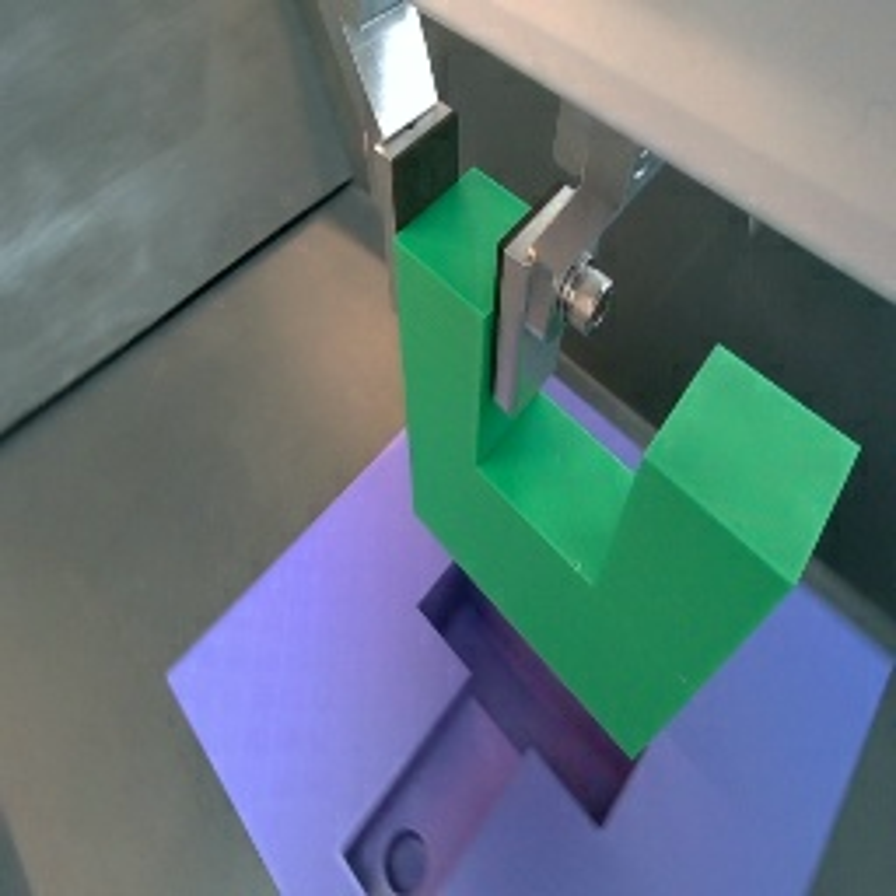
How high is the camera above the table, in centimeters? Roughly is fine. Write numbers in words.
Twenty-nine centimetres.
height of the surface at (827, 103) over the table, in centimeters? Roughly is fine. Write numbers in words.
Twenty-six centimetres.
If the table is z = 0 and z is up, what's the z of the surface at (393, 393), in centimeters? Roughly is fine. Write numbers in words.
Zero centimetres.
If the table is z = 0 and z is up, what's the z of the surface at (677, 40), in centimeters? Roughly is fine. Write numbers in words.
Twenty-six centimetres.
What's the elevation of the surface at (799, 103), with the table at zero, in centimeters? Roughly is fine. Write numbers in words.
Twenty-six centimetres.
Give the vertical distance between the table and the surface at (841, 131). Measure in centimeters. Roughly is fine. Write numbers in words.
Twenty-six centimetres.
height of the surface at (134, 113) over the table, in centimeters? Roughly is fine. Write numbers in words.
Eight centimetres.
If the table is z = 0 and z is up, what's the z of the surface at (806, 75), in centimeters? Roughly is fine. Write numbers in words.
Twenty-six centimetres.
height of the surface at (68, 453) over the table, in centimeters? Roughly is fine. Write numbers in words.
Zero centimetres.
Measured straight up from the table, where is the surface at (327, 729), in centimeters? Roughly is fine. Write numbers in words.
Five centimetres.
